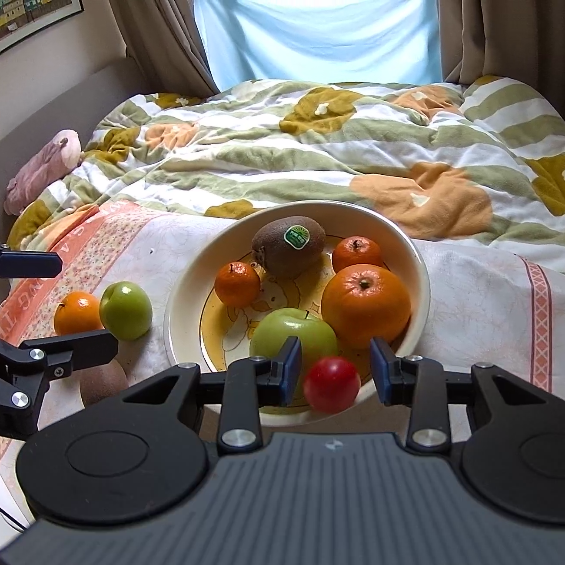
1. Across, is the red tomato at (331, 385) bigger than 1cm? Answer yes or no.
yes
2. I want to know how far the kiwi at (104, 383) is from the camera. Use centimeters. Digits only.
19.2
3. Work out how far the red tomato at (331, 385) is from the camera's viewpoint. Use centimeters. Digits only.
13.4
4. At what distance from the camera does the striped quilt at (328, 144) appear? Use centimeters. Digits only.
76.9
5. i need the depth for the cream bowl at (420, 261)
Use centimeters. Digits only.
22.6
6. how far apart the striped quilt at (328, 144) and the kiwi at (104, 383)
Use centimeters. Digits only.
71.9
